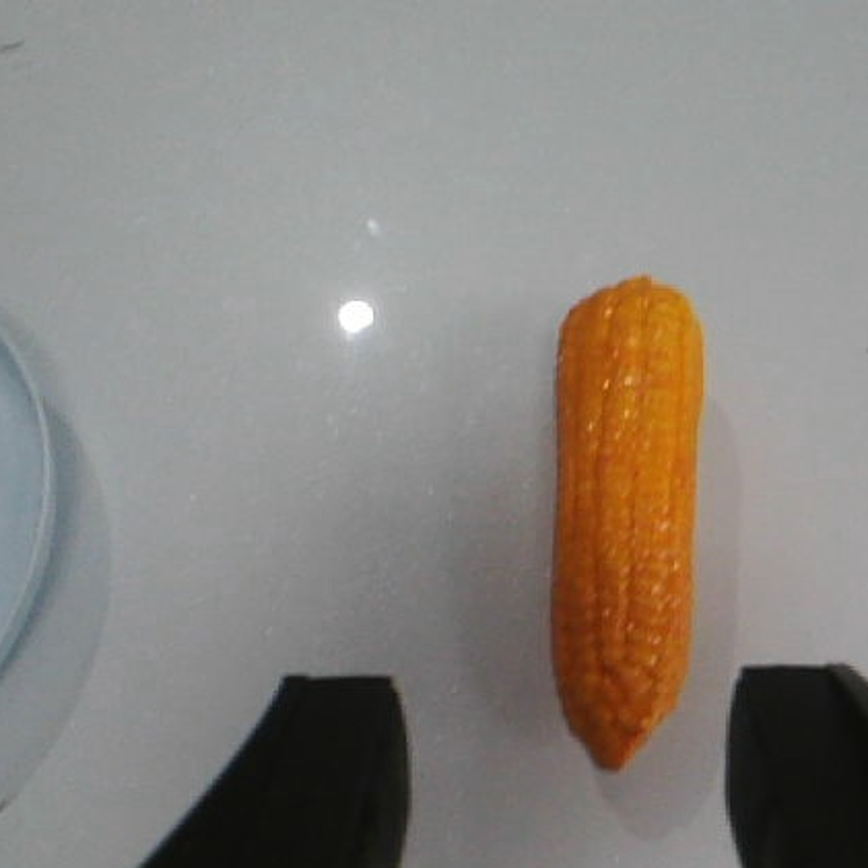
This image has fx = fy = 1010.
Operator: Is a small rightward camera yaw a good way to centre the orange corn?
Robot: yes
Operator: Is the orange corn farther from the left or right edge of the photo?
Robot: left
